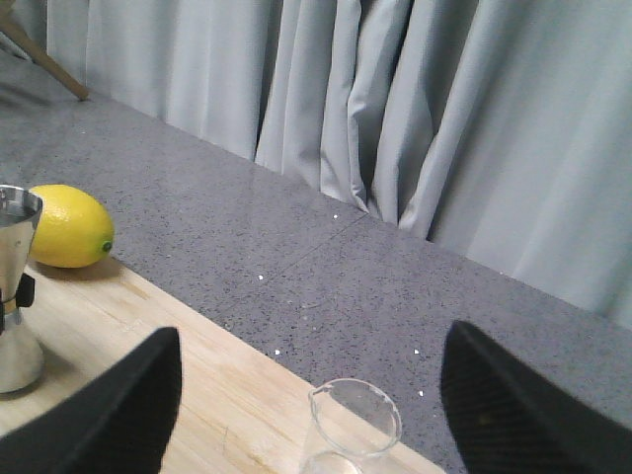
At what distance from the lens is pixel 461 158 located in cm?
59.8

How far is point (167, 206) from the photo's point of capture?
1.859 ft

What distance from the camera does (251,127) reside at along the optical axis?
0.727m

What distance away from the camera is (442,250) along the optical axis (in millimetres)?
611

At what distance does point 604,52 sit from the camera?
19.01 inches

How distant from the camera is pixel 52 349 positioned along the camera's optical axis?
1.090 feet

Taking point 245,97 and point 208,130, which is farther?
point 208,130

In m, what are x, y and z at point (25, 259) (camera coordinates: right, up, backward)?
(-0.166, -0.018, -0.275)

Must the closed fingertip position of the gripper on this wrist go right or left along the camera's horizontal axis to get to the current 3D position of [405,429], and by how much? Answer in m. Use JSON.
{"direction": "right", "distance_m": 0.062}

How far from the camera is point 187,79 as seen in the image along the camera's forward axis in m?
0.762

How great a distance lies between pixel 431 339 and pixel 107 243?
11.61 inches

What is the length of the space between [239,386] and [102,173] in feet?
1.276

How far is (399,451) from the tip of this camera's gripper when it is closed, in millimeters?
232

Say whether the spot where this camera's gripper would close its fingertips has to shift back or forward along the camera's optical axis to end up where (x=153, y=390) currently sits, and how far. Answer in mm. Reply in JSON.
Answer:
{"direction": "back", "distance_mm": 31}

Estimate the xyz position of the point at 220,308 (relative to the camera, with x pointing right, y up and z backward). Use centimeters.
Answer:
(-8.8, -7.2, -42.9)

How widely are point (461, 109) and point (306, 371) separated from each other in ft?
1.117

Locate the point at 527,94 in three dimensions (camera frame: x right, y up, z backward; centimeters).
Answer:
(23.3, 14.8, -54.6)

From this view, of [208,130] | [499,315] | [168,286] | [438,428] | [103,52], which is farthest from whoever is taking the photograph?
[103,52]

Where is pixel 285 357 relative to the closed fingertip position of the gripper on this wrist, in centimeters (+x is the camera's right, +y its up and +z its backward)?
(-2.8, -7.5, -27.6)

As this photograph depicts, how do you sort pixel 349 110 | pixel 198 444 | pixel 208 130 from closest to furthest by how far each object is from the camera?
1. pixel 198 444
2. pixel 349 110
3. pixel 208 130

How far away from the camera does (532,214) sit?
0.565 metres

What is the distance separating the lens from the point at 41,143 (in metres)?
0.644

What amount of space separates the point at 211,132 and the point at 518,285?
0.499 m

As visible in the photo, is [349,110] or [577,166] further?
[349,110]

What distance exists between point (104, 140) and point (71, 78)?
0.176 meters

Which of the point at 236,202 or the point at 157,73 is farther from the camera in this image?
the point at 157,73

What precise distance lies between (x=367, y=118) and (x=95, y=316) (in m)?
0.385
